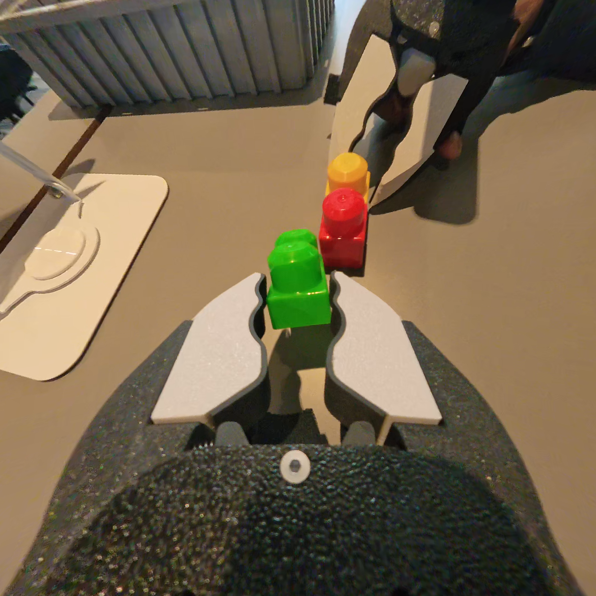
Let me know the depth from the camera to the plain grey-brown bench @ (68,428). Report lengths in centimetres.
19 centimetres.

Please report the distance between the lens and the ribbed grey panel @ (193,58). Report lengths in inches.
12 inches.

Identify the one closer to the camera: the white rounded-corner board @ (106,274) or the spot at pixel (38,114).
The white rounded-corner board @ (106,274).

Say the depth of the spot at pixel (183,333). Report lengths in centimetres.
9 centimetres.

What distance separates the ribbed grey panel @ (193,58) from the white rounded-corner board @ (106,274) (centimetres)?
27 centimetres.

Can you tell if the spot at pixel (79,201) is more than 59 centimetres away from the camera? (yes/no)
No.

